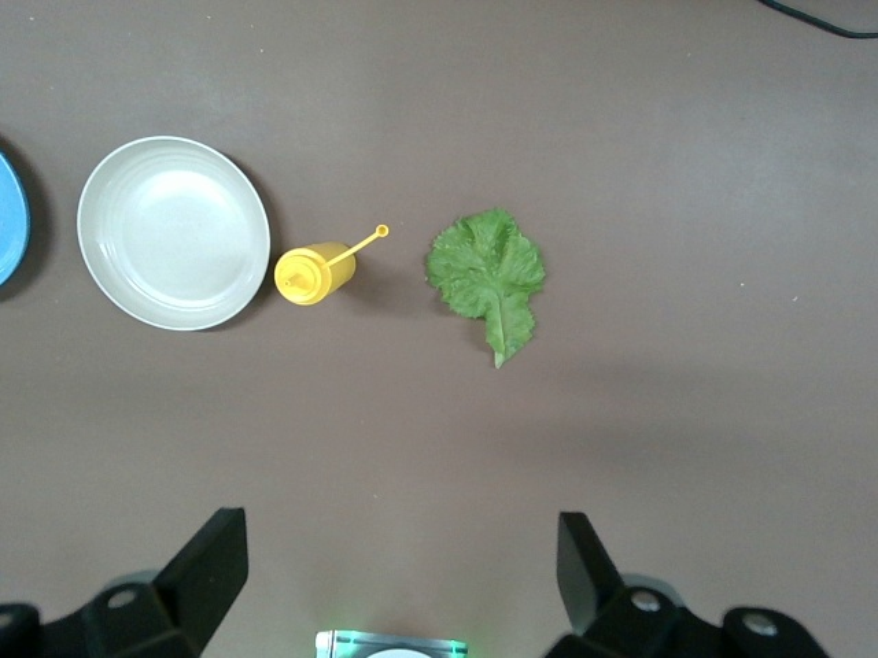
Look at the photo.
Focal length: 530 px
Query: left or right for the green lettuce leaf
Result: Right
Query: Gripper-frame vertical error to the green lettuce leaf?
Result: 8.0cm up
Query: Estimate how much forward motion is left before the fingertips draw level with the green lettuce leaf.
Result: About 41.6cm
